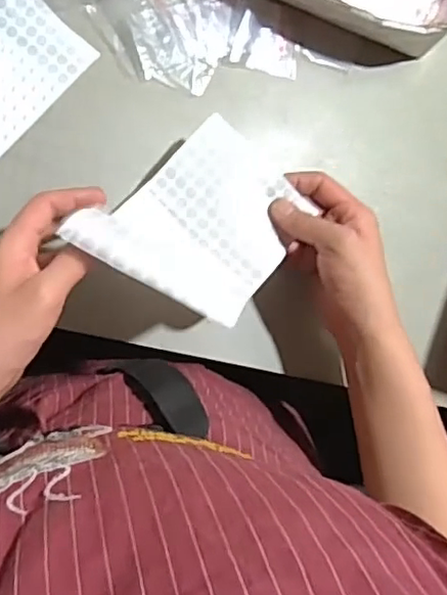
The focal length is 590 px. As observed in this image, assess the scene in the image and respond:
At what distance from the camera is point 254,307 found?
0.534 meters

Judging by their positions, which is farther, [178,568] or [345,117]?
[345,117]

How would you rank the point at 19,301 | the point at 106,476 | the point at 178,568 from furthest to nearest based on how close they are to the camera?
the point at 19,301
the point at 106,476
the point at 178,568

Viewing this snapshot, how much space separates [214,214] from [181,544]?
0.282m

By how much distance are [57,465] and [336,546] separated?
133 millimetres

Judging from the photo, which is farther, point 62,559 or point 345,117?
point 345,117

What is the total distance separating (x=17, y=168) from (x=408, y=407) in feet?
1.184

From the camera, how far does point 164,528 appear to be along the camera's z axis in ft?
0.809

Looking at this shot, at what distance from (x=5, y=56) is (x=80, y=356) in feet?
0.893

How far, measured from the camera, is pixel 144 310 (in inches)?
20.00

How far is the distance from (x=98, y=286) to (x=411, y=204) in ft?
0.997

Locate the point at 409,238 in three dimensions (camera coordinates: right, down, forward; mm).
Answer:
(173, -59, 573)

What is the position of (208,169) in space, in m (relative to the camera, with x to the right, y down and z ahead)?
(-0.013, -0.105, 0.468)

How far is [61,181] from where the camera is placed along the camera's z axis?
49.3 cm

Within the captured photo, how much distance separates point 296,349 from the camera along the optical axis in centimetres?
53.6

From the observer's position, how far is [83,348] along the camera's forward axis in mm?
533

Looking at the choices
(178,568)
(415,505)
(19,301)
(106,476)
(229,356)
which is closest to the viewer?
(178,568)

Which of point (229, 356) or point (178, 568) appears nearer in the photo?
point (178, 568)

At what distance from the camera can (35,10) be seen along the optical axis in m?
0.472

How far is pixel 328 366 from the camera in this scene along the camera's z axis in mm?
533

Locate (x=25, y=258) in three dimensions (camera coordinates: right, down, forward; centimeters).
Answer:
(-12.8, -2.6, 37.1)

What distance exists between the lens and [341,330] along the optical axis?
47.5cm

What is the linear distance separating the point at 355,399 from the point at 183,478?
0.242 meters
